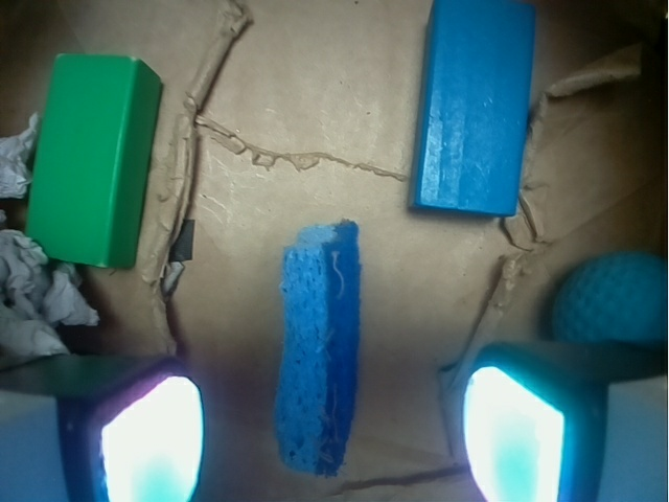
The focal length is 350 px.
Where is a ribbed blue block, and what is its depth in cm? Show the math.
Location: (473, 104)
Opposite edges: (422, 100), (528, 111)
Apparent size = sqrt((528 - 422)**2 + (111 - 100)**2) = 107 px
Real size ~ 3.0 cm
Depth = focal length * real size / apparent size = 350 * 3.0 / 107 = 9.8 cm
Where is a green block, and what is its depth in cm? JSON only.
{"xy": [91, 159], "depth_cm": 9.4}
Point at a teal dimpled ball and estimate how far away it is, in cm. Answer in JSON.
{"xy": [612, 298], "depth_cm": 8.3}
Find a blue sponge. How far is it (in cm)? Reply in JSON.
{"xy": [319, 344], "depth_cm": 8.9}
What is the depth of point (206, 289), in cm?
11.4
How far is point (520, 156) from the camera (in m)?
0.09
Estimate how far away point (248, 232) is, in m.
0.11
